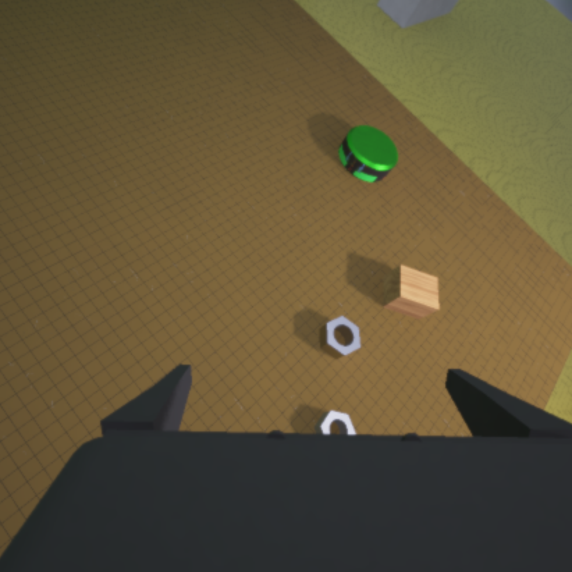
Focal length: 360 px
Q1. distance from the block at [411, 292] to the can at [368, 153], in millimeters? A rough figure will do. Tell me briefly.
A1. Approximately 215 millimetres.

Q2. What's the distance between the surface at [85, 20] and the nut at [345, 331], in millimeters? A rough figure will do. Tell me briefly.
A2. ~555 millimetres

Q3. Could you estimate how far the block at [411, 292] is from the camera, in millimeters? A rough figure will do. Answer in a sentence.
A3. It's roughly 440 millimetres from the lens.

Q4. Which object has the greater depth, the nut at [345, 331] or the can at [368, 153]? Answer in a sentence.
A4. I'd go with the can.

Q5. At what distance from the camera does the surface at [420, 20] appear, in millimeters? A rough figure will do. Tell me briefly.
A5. About 2292 millimetres from the camera.

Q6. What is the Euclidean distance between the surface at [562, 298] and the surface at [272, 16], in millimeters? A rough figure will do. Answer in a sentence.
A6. My estimate is 685 millimetres.

